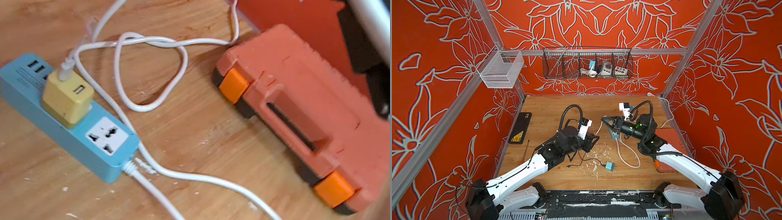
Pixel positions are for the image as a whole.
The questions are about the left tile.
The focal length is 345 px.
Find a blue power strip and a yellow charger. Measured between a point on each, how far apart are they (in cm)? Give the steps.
Blue power strip: pixel (23, 90), depth ≈ 35.5 cm
Yellow charger: pixel (66, 96), depth ≈ 31.8 cm
Difference in the image plane ≈ 5.7 cm
Depth difference = 35.5 − 31.8 = 3.7 cm
Distance = √(difference in the image plane² + depth difference²) = √(5.7² + 3.7²) = 6.8 cm
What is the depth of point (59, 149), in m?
0.36
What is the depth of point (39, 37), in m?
0.45
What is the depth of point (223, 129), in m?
0.48
